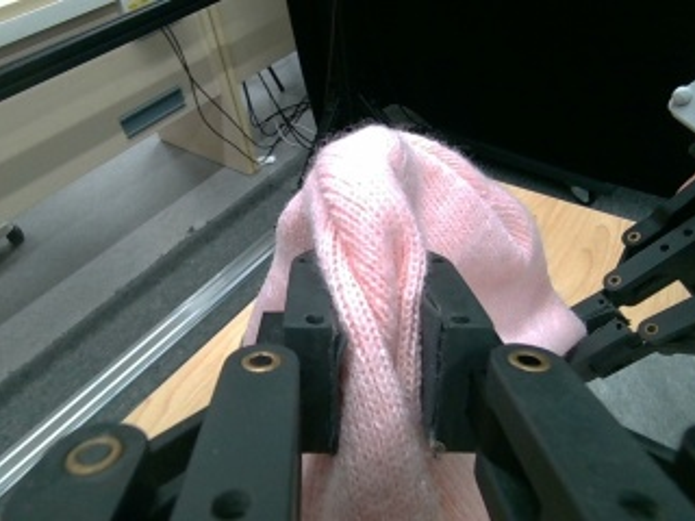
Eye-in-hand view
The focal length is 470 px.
The camera depth at point (137, 420) is 0.39 meters.
Point (607, 428) sits 0.06 meters from the camera.
The camera sees point (231, 40) at a depth of 1.43 meters.
Relative to the camera, point (457, 61) sits at a depth of 1.38 meters.
The distance of point (183, 192) from point (231, 40) is about 0.54 meters.
